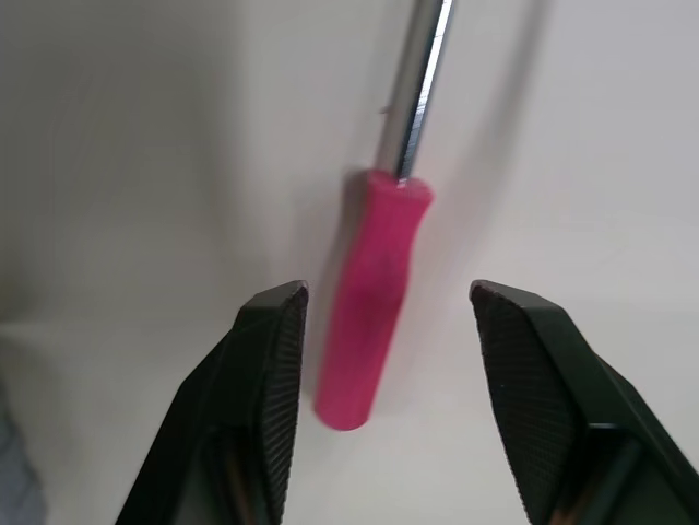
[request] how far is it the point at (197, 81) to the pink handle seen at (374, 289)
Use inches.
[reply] 2.8in
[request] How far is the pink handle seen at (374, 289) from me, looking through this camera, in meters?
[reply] 0.121m
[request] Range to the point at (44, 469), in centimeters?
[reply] 15.8cm
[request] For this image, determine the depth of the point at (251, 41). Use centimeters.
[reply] 10.3cm
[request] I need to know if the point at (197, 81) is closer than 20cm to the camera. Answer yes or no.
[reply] yes
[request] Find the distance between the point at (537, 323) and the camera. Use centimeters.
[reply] 7.3cm
